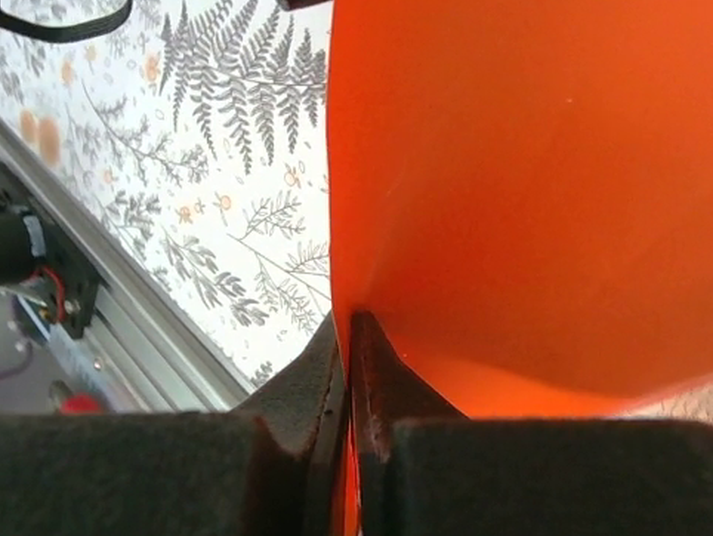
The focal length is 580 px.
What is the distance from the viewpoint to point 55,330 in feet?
1.719

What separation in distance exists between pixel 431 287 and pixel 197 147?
238 millimetres

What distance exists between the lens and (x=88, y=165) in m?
0.443

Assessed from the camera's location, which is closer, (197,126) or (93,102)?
(197,126)

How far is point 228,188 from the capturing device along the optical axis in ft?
1.118

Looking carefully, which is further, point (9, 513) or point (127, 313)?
point (127, 313)

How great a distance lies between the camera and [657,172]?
17.7 cm

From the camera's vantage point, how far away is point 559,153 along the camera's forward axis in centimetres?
17.5

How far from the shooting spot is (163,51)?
1.180 feet

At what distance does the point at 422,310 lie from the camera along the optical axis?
0.162 metres

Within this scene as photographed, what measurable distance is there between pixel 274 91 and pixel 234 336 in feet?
0.490

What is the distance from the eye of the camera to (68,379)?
0.519m

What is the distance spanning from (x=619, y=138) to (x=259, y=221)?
20.5cm

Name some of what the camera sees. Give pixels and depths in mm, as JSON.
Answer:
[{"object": "paper", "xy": [562, 134], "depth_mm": 173}, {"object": "aluminium rail", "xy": [135, 311], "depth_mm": 433}]

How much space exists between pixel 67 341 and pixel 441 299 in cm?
44.5

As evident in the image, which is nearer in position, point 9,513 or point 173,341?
point 9,513

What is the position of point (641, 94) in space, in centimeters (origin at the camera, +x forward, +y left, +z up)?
(16.9, -8.4, 5.1)

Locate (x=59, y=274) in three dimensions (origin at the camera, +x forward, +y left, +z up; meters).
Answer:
(0.481, 0.246, -0.005)
